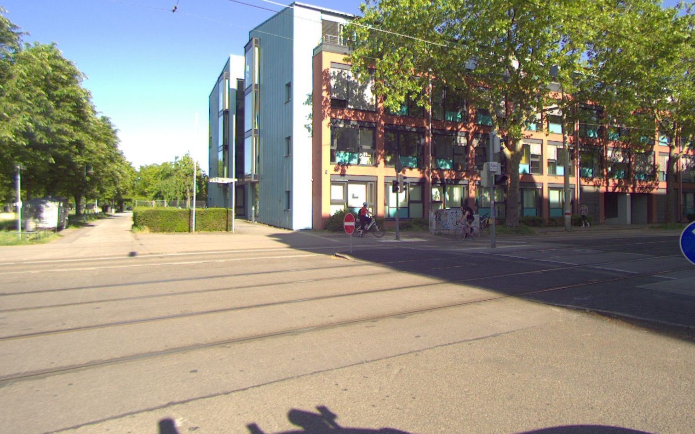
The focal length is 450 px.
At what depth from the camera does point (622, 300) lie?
258 inches

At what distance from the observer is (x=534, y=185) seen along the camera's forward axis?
35.3 meters

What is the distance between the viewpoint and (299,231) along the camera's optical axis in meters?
23.8

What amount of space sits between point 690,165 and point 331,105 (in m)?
40.3

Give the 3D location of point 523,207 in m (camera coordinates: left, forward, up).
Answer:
(-13.39, 34.74, 0.72)

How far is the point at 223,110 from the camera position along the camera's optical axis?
41027 mm

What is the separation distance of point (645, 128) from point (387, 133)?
19663mm

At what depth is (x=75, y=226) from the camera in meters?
25.4

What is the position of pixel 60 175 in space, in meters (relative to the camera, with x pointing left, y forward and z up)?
(21.02, 32.60, 2.93)

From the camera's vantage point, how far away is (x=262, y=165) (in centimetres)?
3184

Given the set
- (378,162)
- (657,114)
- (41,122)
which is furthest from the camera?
(657,114)

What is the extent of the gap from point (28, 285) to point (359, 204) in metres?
16.3

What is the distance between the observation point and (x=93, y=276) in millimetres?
9133

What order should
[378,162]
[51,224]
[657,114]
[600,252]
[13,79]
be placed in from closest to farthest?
[600,252] → [13,79] → [51,224] → [378,162] → [657,114]

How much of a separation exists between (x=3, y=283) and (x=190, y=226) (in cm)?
1632

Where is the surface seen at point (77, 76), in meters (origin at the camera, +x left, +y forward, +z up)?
(11.52, 18.87, 5.76)

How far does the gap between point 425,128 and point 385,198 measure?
5407 mm

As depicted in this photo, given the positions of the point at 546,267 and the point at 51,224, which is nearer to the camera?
the point at 546,267

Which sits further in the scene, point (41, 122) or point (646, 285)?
point (41, 122)

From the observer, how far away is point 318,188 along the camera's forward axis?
87.0ft

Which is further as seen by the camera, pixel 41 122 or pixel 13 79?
pixel 41 122

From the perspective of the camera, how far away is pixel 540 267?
1021cm

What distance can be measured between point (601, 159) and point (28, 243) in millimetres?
40550
